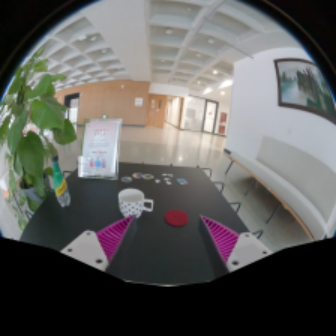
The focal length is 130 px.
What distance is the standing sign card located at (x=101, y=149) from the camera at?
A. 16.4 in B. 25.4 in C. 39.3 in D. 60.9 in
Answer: B
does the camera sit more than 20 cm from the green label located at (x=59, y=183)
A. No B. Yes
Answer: B
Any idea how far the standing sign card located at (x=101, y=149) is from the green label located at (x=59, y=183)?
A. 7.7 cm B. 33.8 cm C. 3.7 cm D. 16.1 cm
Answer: B
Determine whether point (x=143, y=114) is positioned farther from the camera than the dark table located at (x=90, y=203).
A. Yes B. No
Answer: A
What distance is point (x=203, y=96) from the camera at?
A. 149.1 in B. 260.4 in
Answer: B
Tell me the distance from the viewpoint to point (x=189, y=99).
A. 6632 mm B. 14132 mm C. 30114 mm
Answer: A
